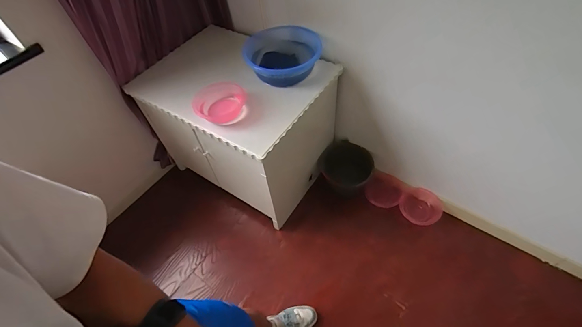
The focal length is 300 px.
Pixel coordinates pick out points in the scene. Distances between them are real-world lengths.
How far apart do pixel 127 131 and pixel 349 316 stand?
1423mm

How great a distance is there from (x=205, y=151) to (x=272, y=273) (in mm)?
681

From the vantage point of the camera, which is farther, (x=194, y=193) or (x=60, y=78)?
(x=194, y=193)

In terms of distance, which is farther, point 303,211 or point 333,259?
point 303,211

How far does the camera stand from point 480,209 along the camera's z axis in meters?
1.533

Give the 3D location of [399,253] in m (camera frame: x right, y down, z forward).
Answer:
(0.538, 0.448, 1.468)

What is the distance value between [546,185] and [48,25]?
7.122 feet

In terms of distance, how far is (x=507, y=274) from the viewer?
140.6 cm

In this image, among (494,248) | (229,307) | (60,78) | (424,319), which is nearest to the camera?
(229,307)

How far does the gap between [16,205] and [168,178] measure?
1668 mm

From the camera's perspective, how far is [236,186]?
1.594 m

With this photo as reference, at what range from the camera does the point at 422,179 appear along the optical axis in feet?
5.336

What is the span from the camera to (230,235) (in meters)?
1.620

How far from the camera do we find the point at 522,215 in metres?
1.443

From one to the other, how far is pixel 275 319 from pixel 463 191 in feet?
3.756

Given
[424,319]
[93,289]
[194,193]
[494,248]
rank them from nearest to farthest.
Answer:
1. [93,289]
2. [424,319]
3. [494,248]
4. [194,193]

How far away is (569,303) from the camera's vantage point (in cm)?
132.4

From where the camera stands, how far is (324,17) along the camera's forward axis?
1494 millimetres

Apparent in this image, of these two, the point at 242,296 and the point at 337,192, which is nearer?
the point at 242,296

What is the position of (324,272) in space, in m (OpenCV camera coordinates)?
(0.161, 0.527, 1.437)

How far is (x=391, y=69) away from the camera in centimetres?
149.6

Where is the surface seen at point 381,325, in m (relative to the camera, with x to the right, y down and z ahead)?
(0.396, 0.711, 1.298)

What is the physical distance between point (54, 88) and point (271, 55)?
0.909 metres
